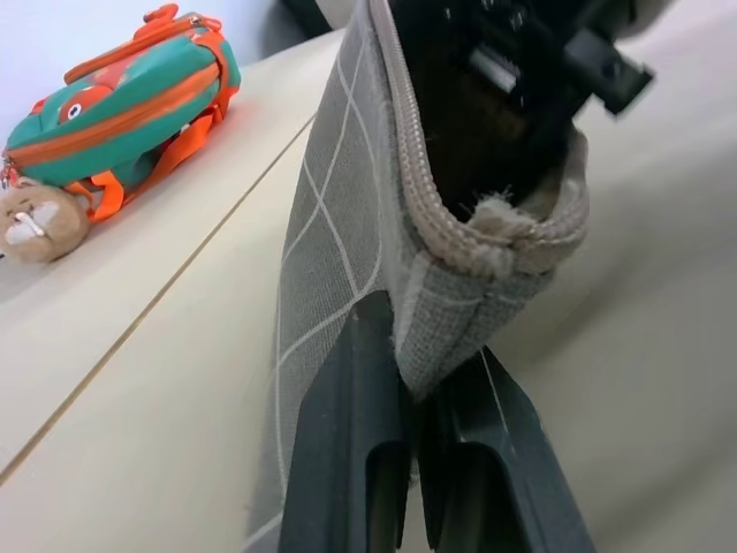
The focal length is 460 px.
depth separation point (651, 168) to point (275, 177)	167 millimeters
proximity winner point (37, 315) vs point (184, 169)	Point (37, 315)
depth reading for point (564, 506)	56 millimeters
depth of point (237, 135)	457 millimeters
